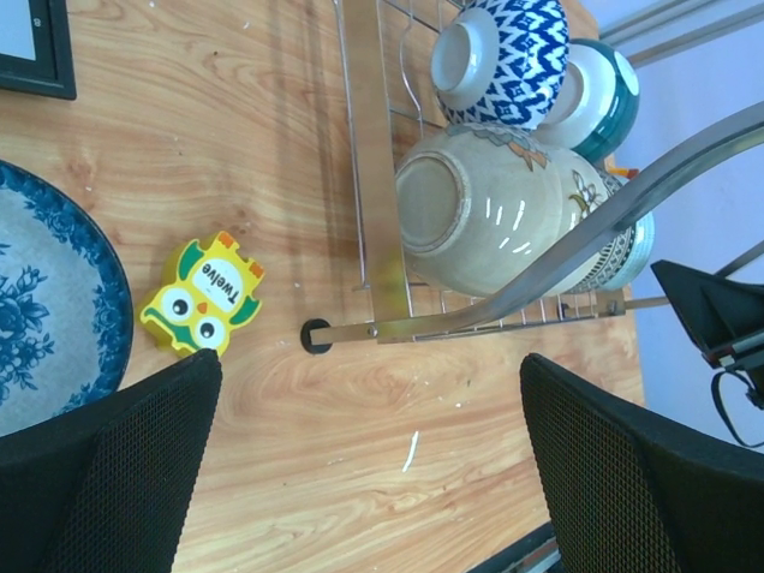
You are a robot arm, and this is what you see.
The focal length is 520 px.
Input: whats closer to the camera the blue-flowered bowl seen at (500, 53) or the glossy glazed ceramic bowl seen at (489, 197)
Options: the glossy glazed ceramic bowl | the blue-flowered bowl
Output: the glossy glazed ceramic bowl
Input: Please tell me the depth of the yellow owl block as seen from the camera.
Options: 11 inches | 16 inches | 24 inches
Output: 11 inches
